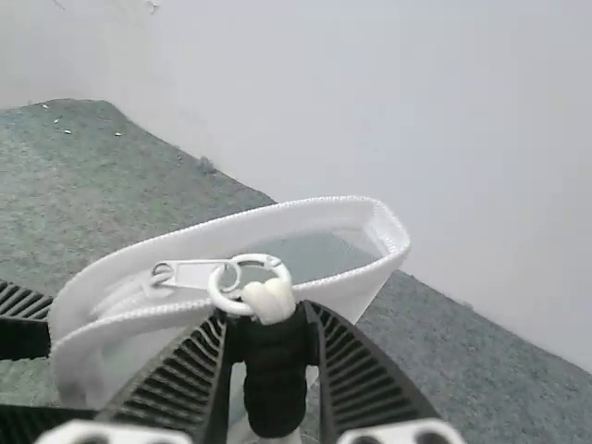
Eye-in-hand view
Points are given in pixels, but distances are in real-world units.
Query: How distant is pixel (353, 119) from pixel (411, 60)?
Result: 8.3 cm
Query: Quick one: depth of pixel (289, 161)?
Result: 51.7 cm
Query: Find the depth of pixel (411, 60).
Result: 43.4 cm
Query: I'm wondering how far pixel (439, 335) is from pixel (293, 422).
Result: 31.9 cm
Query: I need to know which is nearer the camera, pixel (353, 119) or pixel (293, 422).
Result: Pixel (293, 422)
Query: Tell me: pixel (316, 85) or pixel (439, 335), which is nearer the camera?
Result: Pixel (439, 335)
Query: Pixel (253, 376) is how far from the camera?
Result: 11.8 cm
